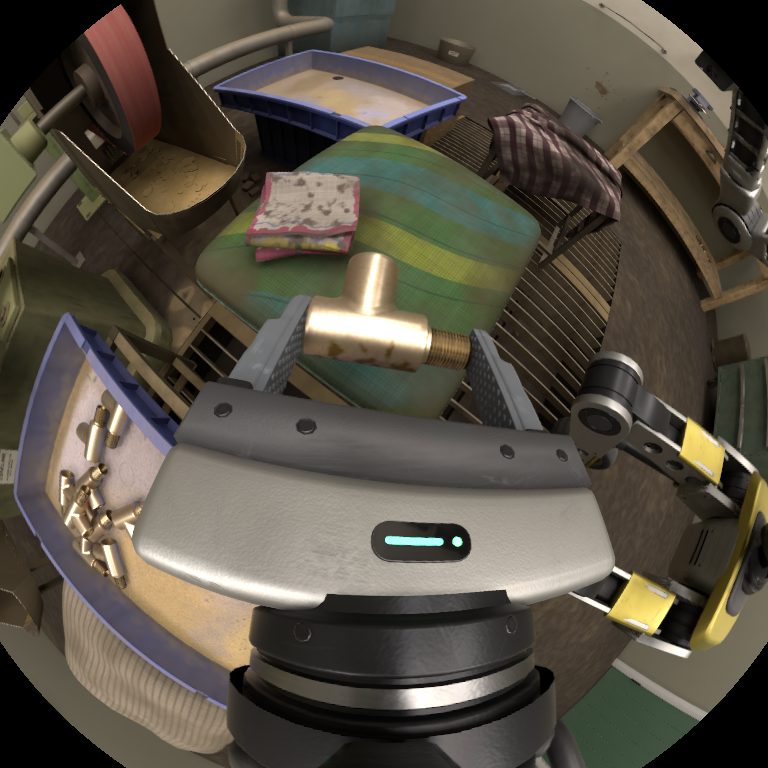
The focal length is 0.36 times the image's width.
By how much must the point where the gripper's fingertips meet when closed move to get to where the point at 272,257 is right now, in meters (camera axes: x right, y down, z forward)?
(-0.102, -0.079, 0.064)

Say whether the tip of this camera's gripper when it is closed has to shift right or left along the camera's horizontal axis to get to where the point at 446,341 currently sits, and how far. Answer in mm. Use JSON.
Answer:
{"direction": "right", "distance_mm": 28}

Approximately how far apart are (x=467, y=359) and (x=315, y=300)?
8.4 centimetres

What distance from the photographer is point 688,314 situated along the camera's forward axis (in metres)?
1.02

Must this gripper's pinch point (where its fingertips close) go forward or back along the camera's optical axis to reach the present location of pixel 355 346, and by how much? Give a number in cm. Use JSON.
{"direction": "back", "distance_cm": 1.8}

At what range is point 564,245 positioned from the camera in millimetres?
636

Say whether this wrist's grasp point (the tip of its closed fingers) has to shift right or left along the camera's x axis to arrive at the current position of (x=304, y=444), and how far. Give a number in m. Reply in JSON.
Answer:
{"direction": "left", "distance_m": 0.021}

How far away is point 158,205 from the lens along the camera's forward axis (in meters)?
0.33

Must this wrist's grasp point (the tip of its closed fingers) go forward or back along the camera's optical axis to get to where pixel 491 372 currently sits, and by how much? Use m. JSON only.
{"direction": "back", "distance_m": 0.030}

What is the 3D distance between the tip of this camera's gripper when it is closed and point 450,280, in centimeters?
13.3

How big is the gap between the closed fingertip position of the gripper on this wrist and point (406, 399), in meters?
0.09

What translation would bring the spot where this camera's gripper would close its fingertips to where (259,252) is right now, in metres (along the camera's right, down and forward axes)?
(-0.113, -0.083, 0.059)

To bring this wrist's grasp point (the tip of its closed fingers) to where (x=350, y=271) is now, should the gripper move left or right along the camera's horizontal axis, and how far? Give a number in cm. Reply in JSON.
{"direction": "left", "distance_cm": 2.2}

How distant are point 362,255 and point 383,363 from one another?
2.36 inches

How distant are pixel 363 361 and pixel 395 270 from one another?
5.4cm

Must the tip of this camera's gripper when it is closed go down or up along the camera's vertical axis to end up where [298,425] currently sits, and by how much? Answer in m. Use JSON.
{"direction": "down", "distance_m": 0.041}

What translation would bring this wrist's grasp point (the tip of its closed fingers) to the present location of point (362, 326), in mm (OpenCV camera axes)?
(-14, 4, -20)

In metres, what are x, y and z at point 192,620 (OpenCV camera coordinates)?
(-0.306, 0.378, 0.253)

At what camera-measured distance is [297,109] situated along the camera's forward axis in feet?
1.25

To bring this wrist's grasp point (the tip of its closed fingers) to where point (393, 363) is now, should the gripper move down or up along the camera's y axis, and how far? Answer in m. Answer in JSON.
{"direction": "down", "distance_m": 0.021}
